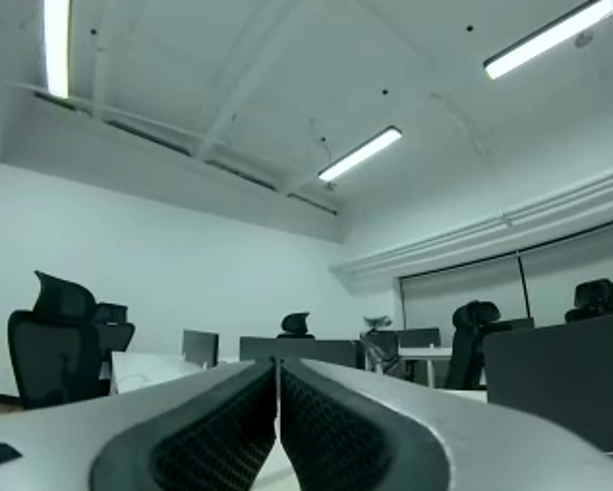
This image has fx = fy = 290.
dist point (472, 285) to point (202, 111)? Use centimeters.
roughly 402.3 cm
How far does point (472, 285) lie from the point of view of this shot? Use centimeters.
Roughly 361.3 cm.
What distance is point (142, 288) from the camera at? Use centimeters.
277.5 cm or so.
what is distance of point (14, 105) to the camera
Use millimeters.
About 2022 mm.
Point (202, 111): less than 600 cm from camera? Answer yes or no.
Yes.
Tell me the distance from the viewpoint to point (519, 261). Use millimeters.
Maybe 3151 mm.
